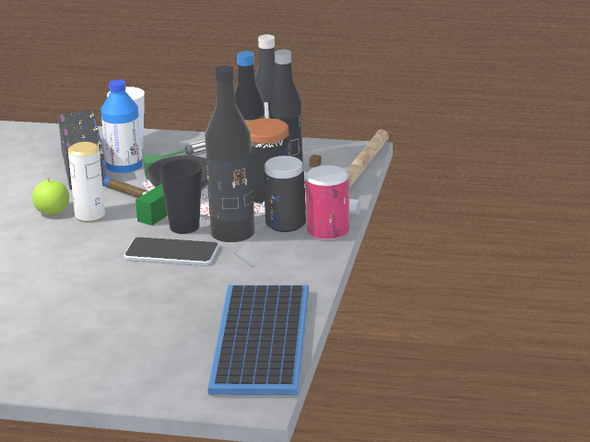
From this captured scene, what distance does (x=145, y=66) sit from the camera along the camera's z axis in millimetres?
5736

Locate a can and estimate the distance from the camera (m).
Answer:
[327, 203], 2.666 m

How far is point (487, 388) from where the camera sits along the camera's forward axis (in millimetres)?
3797

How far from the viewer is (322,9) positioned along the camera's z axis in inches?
244.98

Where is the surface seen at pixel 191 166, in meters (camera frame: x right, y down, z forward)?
(-0.178, -0.094, 2.740)

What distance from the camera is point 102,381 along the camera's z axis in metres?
2.329

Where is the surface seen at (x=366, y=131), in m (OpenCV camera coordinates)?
(0.232, -0.291, 5.165)

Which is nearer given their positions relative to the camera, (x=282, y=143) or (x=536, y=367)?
(x=282, y=143)

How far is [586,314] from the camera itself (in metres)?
4.089

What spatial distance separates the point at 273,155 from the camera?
2784 millimetres

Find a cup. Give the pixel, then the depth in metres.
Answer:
(182,194), 2.697 metres

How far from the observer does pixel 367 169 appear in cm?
294.8

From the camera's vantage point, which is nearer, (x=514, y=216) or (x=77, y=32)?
(x=514, y=216)

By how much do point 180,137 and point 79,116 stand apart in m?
0.205

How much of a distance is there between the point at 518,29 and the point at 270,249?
3.474m

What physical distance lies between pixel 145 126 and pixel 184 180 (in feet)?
8.534

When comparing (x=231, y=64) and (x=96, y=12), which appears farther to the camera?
(x=96, y=12)

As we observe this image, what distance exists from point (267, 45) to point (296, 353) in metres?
0.765

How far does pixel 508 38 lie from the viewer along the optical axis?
5881mm
